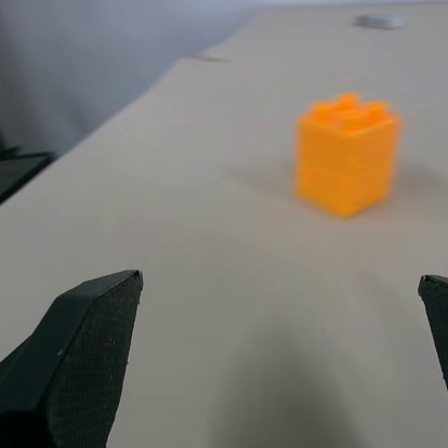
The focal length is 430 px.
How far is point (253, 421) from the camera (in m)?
0.116
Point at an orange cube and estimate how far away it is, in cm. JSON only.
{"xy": [347, 157], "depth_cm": 18.5}
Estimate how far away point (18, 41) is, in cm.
79.7
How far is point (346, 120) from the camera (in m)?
0.186
